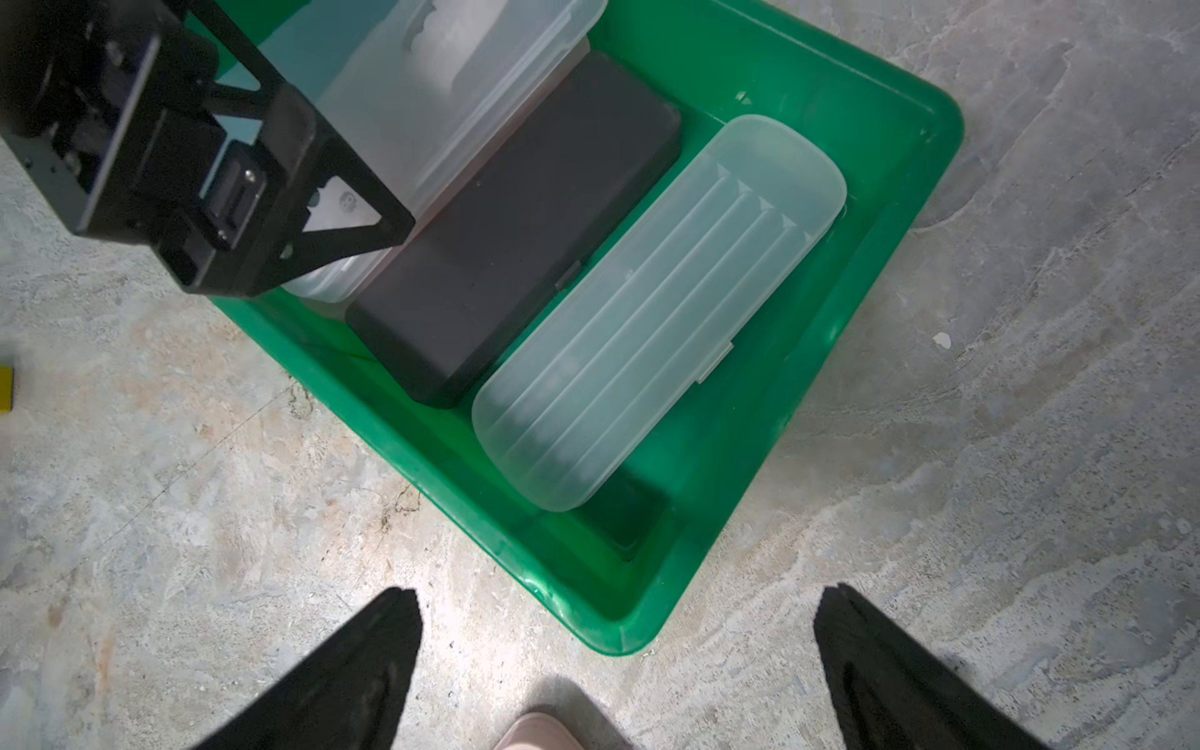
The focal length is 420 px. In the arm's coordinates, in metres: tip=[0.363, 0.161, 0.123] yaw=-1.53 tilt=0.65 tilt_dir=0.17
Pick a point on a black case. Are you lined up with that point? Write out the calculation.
Black case: pixel (519, 247)
Where the gripper would land if it went straight down: (633, 522)
Offset right in the image ~ -0.059 m
Offset up in the image ~ 0.132 m
Image right, in the arm's axes = (cos(yaw), sin(yaw)) = (cos(-1.53), sin(-1.53)) = (0.041, -0.999)
Image up, in the arm's axes = (-sin(yaw), cos(yaw)) = (0.999, 0.041)
Move = offset right * image right + offset up * image up = -0.059 * (0.041, -0.999) + 0.132 * (0.999, 0.041) = (0.129, 0.064) m
New position = tip + move = (0.363, 0.161) + (0.129, 0.064) = (0.492, 0.225) m
Length of the move = sqrt(0.129**2 + 0.064**2) = 0.144 m
Lined up (within 0.02 m)? 0.144 >= 0.02, so no
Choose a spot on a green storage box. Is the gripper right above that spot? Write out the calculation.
Green storage box: pixel (895, 130)
Where the gripper would land if it went straight down: (633, 522)
Offset right in the image ~ 0.118 m
Offset up in the image ~ 0.164 m
Image right, in the arm's axes = (cos(yaw), sin(yaw)) = (cos(-1.53), sin(-1.53)) = (0.041, -0.999)
Image up, in the arm's axes = (-sin(yaw), cos(yaw)) = (0.999, 0.041)
Move = offset right * image right + offset up * image up = 0.118 * (0.041, -0.999) + 0.164 * (0.999, 0.041) = (0.169, -0.111) m
New position = tip + move = (0.363, 0.161) + (0.169, -0.111) = (0.532, 0.050) m
Length of the move = sqrt(0.169**2 + (-0.111)**2) = 0.202 m
Lined up (within 0.02 m)? 0.202 >= 0.02, so no
